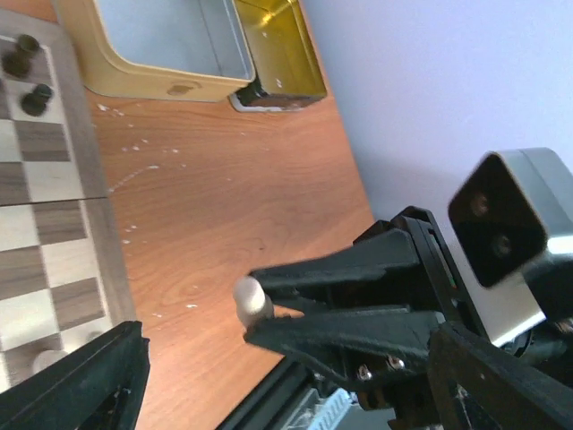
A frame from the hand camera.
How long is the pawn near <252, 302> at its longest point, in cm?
around 1.8 cm
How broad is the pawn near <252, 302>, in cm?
around 1.2 cm
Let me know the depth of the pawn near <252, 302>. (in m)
around 0.133 m
